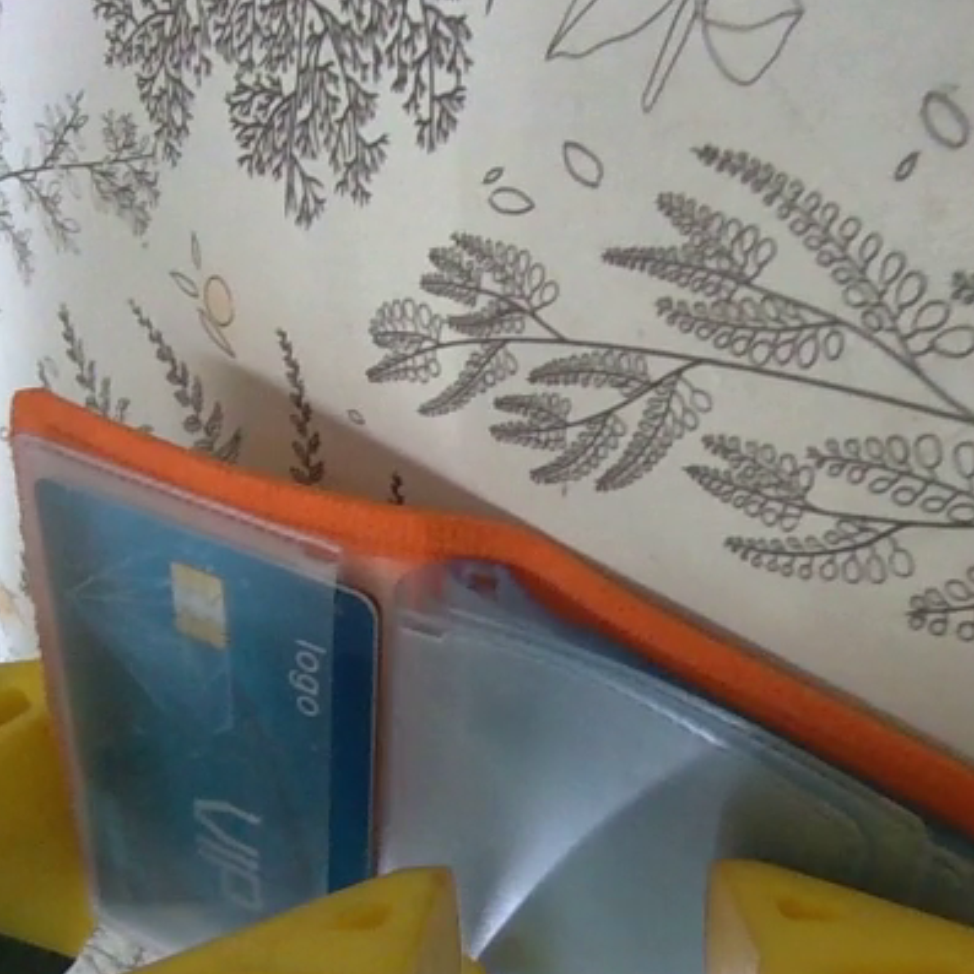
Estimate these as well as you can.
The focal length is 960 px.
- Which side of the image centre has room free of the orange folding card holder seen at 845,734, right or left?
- Left
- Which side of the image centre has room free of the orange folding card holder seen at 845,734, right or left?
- Left
